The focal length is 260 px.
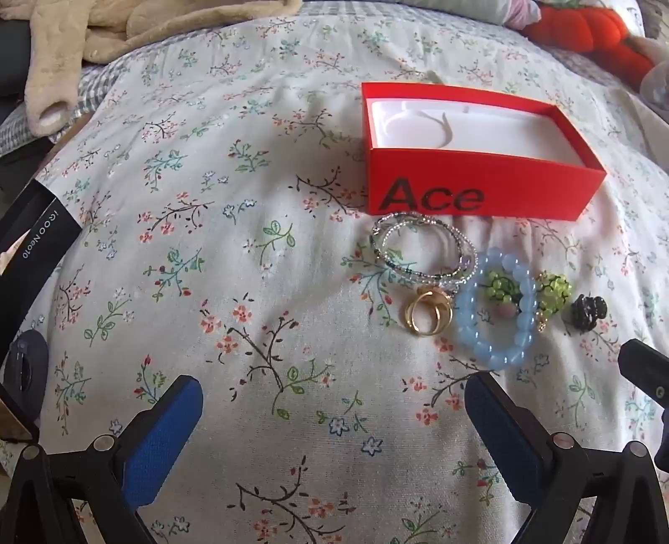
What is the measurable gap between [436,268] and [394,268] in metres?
0.028

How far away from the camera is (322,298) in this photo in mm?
176

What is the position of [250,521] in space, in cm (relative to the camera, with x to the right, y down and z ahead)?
(-4.0, 11.2, 10.9)

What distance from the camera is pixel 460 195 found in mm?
187

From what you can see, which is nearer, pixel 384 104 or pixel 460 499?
pixel 460 499

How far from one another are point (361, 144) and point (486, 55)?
0.329 meters

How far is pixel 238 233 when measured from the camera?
0.636 feet

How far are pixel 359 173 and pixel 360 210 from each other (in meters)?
0.038

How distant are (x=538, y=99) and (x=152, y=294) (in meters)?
0.544

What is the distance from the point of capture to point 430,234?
0.199 meters

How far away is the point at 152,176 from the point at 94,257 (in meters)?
0.088

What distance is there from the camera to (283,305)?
0.174 meters

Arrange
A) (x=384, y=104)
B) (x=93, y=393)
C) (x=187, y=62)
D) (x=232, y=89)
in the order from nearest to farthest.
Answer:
(x=93, y=393) < (x=384, y=104) < (x=232, y=89) < (x=187, y=62)

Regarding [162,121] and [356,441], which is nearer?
[356,441]

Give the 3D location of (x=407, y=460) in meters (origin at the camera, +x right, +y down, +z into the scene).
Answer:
(0.034, 0.084, 0.125)

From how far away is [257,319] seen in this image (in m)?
0.169

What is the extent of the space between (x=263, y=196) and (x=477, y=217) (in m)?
0.153

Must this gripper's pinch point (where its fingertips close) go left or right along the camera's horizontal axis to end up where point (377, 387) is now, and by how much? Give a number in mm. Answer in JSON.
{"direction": "right", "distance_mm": 21}

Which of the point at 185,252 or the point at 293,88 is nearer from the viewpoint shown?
the point at 185,252

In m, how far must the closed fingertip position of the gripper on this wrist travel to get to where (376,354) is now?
0.034

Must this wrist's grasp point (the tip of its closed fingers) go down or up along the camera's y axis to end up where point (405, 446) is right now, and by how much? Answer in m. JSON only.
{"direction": "down", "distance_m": 0.043}

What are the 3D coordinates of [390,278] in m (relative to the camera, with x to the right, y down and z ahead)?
(0.032, -0.002, 0.181)

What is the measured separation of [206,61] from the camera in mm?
375

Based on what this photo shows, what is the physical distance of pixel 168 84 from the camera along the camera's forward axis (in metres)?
0.381

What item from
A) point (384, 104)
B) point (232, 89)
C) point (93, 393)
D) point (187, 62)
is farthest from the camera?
point (187, 62)

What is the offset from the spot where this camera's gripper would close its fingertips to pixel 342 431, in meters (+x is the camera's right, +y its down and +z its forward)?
(0.003, 0.036, 0.004)

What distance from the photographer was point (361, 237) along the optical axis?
0.197 meters
